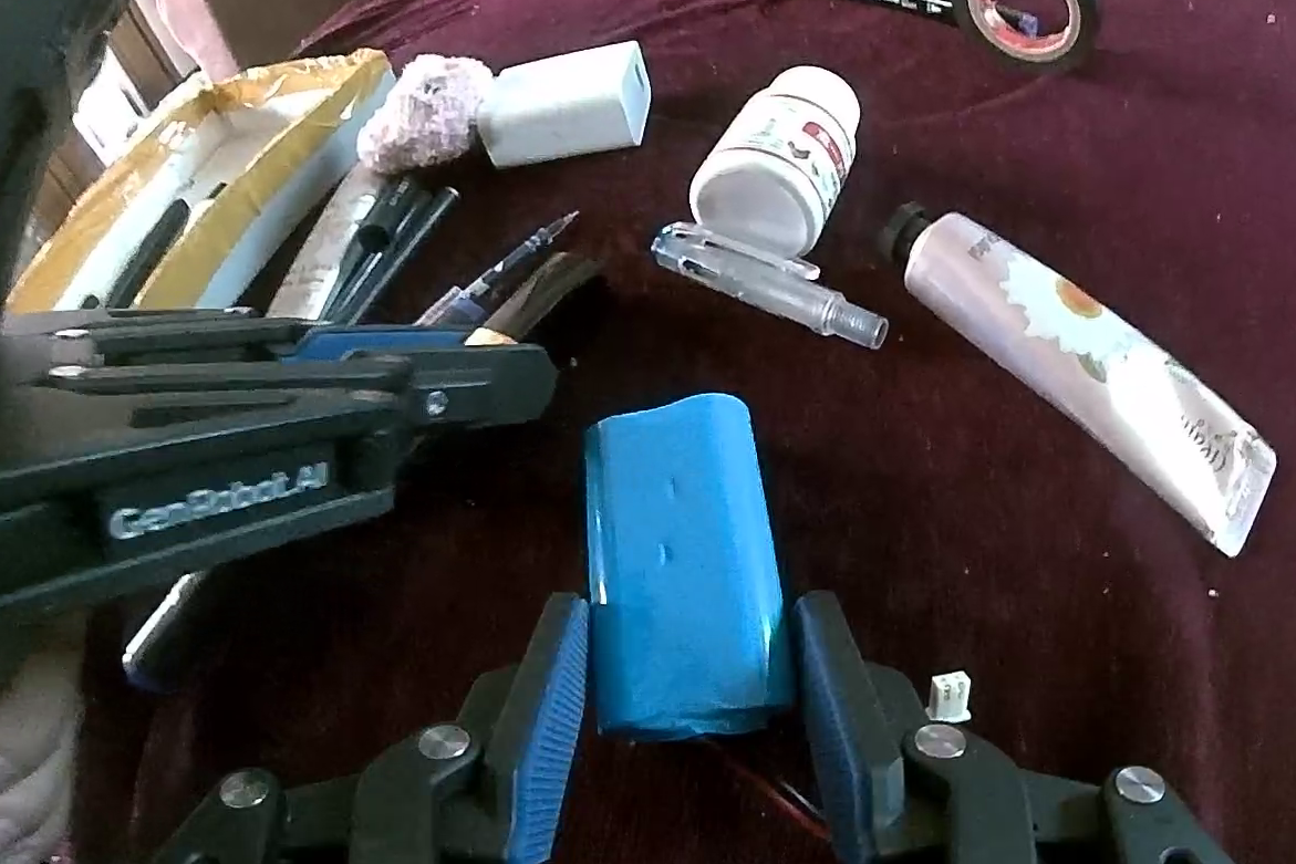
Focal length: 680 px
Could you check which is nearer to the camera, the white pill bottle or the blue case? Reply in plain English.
Pretty sure it's the blue case.
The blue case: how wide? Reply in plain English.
Looks like 1.3 inches.
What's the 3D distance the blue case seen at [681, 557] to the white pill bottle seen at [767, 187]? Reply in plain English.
Roughly 3.7 inches.
